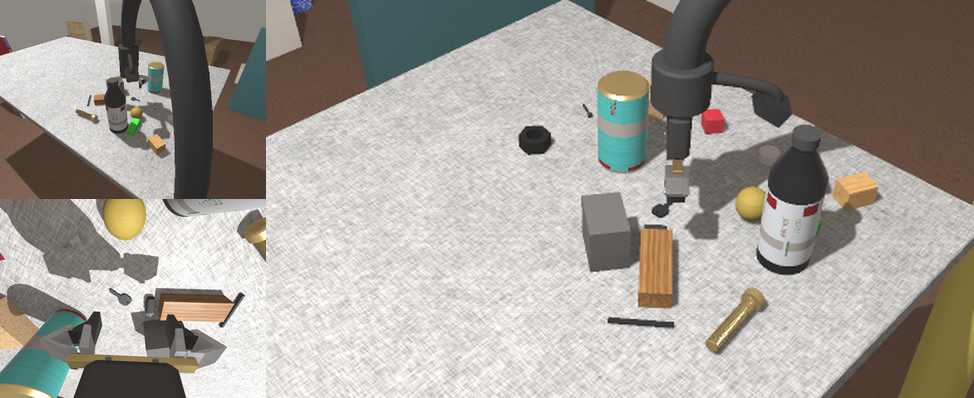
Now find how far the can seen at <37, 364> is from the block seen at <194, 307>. 20.9 centimeters.
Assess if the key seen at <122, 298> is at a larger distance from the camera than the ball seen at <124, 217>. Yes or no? Yes.
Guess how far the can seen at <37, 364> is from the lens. 12.7 centimeters.
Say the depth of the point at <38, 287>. 18.6 centimeters.
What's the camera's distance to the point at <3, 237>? 14.7 centimeters.
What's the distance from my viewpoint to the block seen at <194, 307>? 17.4 centimeters.
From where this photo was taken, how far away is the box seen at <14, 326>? 19.7 centimeters.
